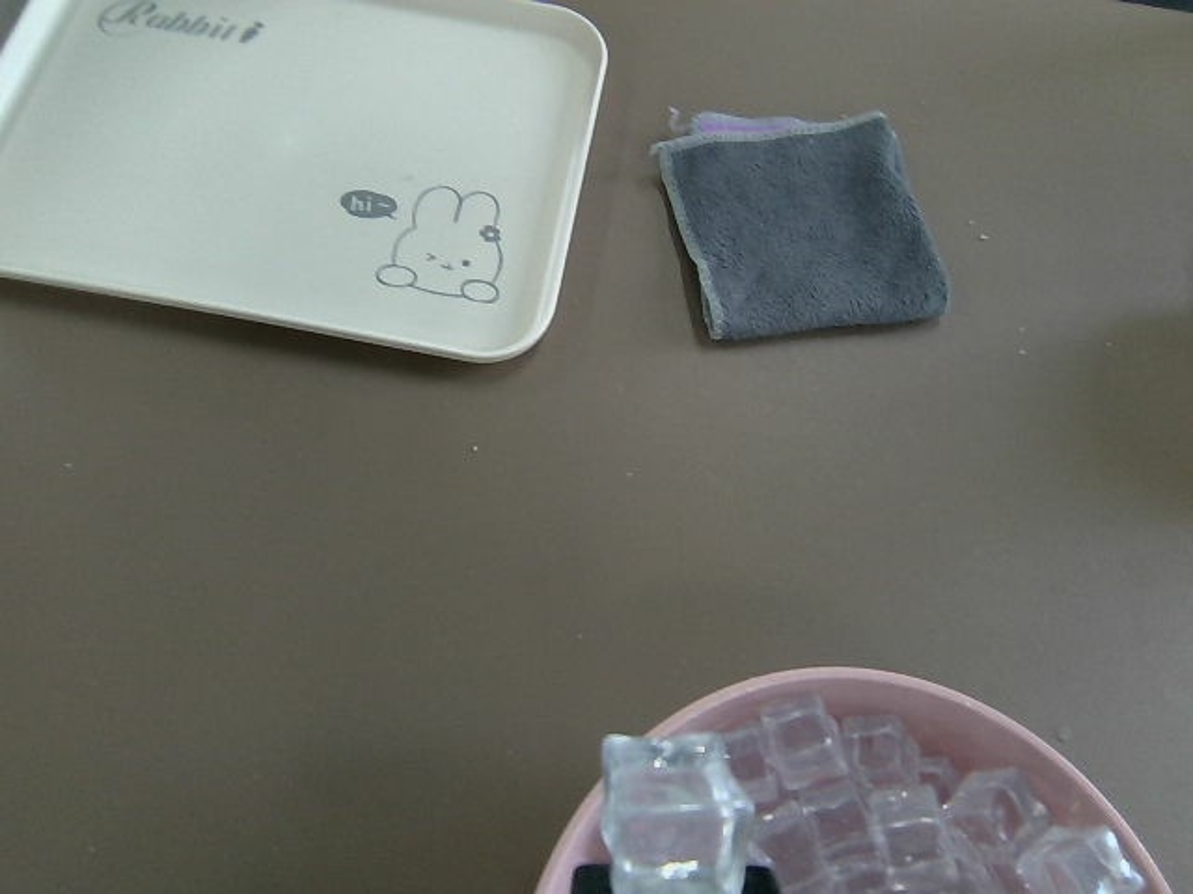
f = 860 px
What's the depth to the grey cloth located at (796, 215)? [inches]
18.2 inches
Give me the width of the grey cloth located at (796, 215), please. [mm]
127 millimeters
